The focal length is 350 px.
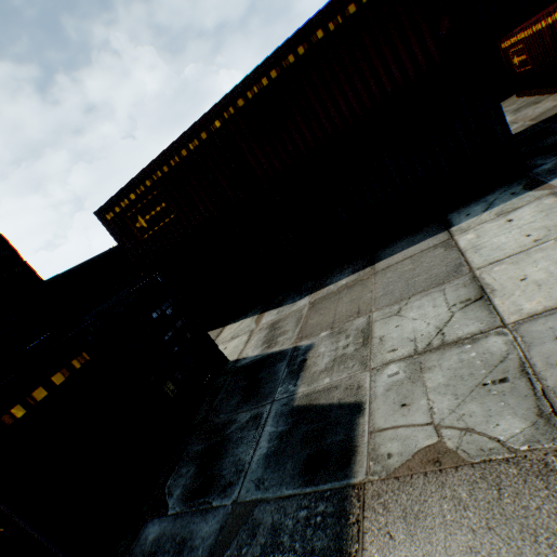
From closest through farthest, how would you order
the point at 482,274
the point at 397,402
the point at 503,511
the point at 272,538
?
the point at 503,511 → the point at 272,538 → the point at 397,402 → the point at 482,274

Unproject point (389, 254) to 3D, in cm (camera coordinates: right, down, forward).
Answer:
(302, -61, 945)

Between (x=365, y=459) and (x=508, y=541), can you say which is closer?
(x=508, y=541)

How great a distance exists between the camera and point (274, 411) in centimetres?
597

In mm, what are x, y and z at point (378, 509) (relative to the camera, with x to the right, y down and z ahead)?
(1008, 2350, 3337)

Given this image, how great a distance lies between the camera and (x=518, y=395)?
3.60 meters

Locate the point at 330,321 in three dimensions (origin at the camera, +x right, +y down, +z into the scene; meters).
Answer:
(1.19, 1.02, 7.89)

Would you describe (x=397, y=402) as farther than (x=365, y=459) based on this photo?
Yes

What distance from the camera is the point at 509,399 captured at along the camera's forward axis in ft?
11.8

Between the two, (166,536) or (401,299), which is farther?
(401,299)

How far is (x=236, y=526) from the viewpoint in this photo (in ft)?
13.7

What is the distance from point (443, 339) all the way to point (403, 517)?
2705mm

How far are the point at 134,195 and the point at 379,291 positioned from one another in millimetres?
9290

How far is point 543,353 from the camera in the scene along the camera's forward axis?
389 cm

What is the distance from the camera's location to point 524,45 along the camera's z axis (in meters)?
15.4

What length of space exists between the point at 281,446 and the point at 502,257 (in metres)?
4.96

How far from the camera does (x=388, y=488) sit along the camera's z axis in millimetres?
3481

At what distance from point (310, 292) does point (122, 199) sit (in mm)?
7653

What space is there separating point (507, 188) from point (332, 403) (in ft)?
23.9

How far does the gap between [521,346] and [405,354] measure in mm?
1559

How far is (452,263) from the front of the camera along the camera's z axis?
7.00m

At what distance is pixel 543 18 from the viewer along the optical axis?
43.0 feet

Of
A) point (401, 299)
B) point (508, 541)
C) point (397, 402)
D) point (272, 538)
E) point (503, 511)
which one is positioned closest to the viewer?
point (508, 541)
